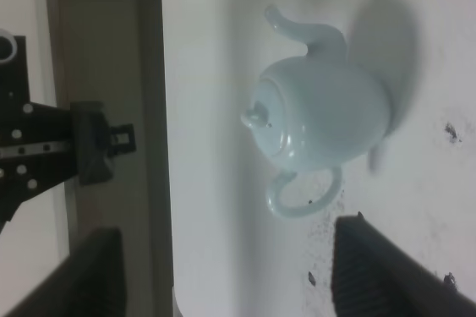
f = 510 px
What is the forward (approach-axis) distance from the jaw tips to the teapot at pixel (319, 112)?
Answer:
approx. 7.1 in
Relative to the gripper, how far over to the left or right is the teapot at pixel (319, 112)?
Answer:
2.7 in to the right
